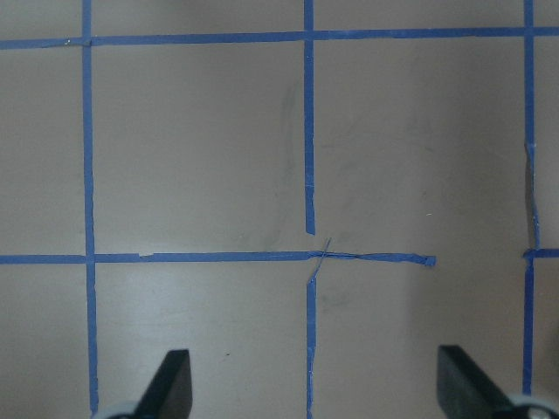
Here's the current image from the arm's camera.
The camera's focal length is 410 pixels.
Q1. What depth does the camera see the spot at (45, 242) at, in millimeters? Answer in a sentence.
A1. The camera is 447 millimeters from the spot at (45, 242).

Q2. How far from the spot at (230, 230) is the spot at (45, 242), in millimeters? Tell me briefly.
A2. Estimated: 205 millimeters.

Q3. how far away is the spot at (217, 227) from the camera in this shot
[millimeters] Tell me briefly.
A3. Maybe 443 millimeters.

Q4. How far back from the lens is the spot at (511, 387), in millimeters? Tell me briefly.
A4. Somewhere near 444 millimeters.

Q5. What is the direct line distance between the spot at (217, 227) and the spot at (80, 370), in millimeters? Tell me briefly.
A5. Around 223 millimeters, point to point.

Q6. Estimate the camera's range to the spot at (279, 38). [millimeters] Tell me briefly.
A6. About 434 millimeters from the camera.

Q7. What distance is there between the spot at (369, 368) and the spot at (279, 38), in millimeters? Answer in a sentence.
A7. I get 372 millimeters.

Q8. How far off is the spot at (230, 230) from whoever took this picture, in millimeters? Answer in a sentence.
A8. The depth is 443 millimeters.

